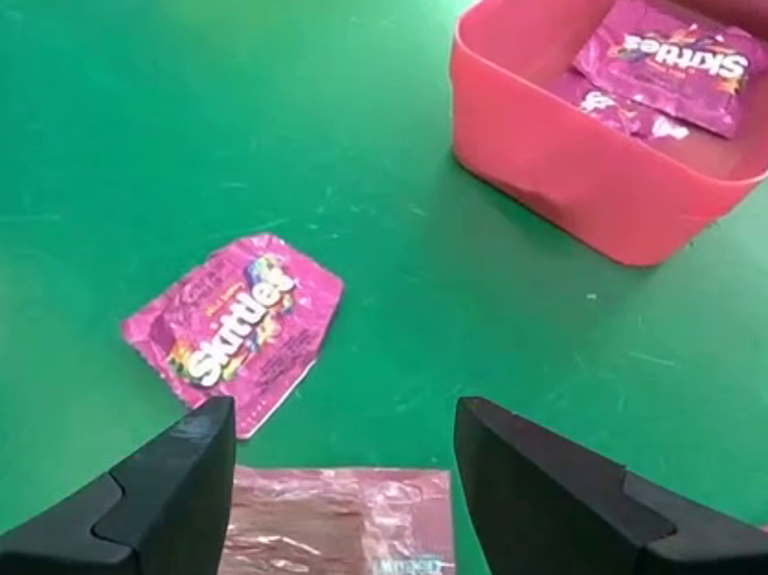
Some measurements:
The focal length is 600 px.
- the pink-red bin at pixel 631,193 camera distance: 8.7 in
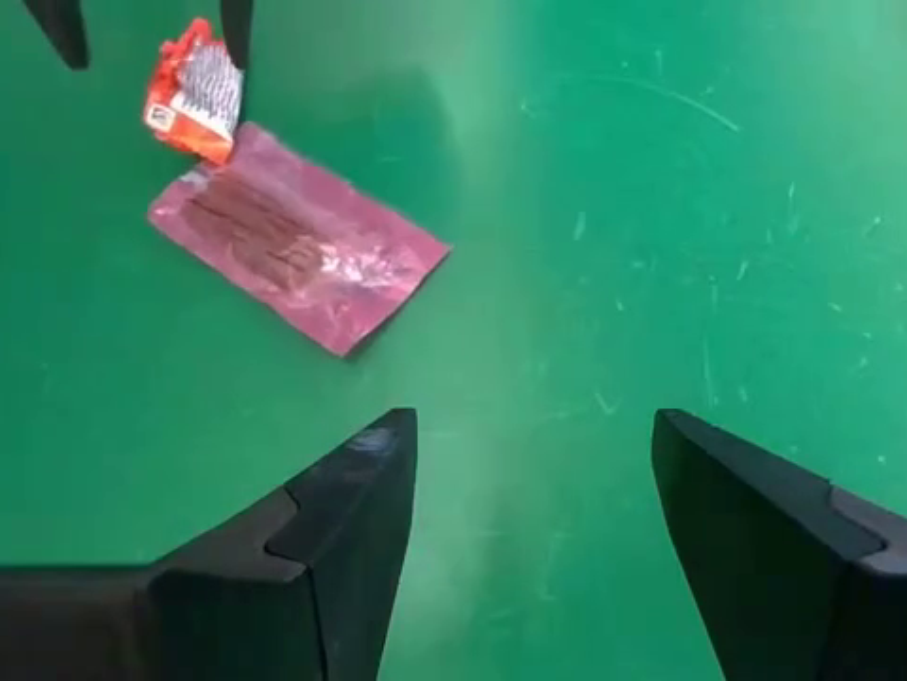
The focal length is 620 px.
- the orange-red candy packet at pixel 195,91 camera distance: 9.7 in
